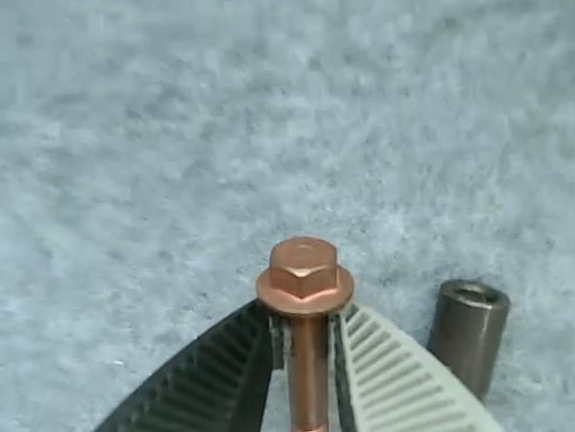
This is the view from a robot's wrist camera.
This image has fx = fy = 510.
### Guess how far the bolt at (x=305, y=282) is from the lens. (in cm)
around 10.8 cm

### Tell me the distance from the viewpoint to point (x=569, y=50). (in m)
around 0.122 m

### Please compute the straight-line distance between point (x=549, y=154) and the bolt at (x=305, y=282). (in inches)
around 2.8 in

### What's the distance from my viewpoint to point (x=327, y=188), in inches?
around 5.5 in

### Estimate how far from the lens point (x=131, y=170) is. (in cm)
around 14.5 cm

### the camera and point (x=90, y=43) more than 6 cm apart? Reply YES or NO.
YES

